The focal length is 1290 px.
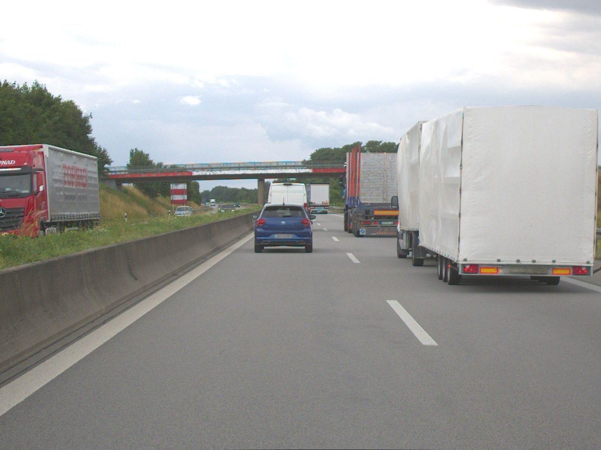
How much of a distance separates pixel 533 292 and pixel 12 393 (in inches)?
487

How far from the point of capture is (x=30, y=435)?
838cm

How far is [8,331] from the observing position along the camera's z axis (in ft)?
38.9

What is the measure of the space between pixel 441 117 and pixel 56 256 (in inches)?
522

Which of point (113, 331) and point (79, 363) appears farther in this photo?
point (113, 331)

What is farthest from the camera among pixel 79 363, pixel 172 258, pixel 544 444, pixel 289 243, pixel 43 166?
pixel 43 166

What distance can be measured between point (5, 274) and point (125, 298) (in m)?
5.84

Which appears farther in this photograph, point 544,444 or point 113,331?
point 113,331

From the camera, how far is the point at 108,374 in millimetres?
11179

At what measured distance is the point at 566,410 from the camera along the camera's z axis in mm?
9247

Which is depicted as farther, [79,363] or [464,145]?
[464,145]

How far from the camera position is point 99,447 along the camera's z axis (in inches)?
313

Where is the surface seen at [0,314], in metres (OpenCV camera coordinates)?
(-2.72, 0.80, 11.69)

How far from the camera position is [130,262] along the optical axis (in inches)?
796

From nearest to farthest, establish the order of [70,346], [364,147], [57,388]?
[57,388] < [70,346] < [364,147]

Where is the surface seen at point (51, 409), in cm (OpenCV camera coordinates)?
(-179, 132, 929)

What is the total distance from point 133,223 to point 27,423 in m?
17.9

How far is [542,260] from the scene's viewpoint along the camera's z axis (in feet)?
64.3

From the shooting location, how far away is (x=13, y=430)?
8.50 metres

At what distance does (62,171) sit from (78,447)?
45.0m

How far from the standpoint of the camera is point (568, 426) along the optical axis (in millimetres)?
8557

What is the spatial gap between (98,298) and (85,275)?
0.51 metres

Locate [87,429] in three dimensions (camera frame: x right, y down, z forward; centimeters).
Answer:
(-140, 134, 849)
